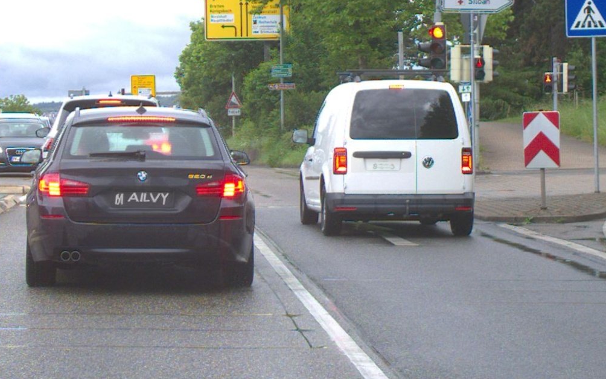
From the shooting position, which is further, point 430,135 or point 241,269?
point 430,135

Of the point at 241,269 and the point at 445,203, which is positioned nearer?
the point at 241,269

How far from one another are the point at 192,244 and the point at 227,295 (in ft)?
2.66

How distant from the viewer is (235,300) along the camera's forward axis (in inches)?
636

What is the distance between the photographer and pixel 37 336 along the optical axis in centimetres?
1316

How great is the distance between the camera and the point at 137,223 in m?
15.7

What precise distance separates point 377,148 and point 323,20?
4828 centimetres

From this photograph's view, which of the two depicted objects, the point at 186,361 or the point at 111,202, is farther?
the point at 111,202

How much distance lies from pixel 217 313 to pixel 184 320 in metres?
0.44

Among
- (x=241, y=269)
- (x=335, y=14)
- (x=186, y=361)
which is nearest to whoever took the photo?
(x=186, y=361)

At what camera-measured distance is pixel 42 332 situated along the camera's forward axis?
13651mm

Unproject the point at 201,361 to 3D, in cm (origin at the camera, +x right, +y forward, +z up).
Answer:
(-60, 1222, -101)

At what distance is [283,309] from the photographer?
15223 mm

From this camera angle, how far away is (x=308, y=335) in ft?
44.8

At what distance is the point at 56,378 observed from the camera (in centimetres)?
1114

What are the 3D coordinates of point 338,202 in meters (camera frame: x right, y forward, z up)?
(0.41, 24.47, -0.15)

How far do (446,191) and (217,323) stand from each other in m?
9.48

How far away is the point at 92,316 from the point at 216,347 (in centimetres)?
198

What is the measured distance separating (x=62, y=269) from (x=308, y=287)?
203 cm

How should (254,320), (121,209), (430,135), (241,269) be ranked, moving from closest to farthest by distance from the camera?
(254,320), (121,209), (241,269), (430,135)

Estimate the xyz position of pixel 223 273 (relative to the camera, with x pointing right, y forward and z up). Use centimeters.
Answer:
(-65, 1671, -67)

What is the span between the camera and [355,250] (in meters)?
21.5

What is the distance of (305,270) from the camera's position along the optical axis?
61.6 ft
